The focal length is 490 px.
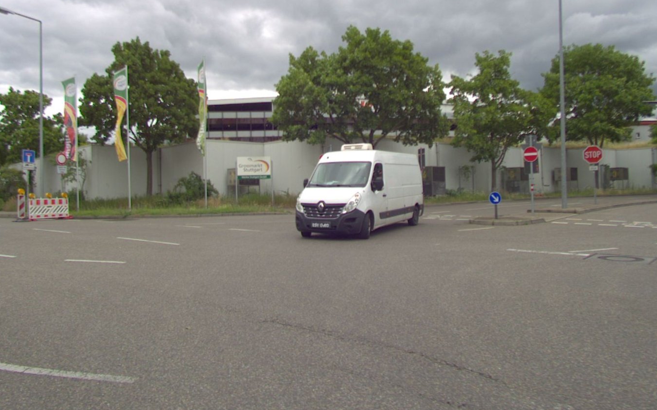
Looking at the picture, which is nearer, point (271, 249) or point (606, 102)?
point (271, 249)

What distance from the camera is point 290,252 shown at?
10.2 m

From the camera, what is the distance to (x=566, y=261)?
27.9 feet

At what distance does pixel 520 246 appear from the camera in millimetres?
10513

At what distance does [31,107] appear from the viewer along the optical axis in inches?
1463

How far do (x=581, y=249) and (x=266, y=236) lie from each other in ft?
25.0

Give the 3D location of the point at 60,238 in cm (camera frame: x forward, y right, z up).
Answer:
(1367, -768, -94)

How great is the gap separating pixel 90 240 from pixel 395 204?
8691 millimetres

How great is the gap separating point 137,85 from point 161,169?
6.68m

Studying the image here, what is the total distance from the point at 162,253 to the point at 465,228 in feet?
29.4

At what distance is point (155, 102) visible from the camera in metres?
29.7

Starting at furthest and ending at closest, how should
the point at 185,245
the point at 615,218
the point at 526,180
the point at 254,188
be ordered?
the point at 526,180 → the point at 254,188 → the point at 615,218 → the point at 185,245

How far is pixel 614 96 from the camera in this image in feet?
143

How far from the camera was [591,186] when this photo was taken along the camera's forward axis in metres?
46.7

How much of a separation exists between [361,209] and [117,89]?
2520 cm

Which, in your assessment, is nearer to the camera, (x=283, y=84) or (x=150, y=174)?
(x=283, y=84)

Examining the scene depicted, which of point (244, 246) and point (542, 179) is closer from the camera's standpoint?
point (244, 246)

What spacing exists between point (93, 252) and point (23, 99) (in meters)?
33.8

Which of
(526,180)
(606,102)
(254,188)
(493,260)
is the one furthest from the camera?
(606,102)

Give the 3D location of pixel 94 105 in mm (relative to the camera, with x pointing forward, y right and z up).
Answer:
(30940, -15357, 6349)

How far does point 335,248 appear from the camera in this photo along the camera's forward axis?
1060cm

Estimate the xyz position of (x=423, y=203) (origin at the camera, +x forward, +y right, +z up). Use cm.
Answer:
(1723, 330, 6)

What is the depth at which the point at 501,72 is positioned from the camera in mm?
36376
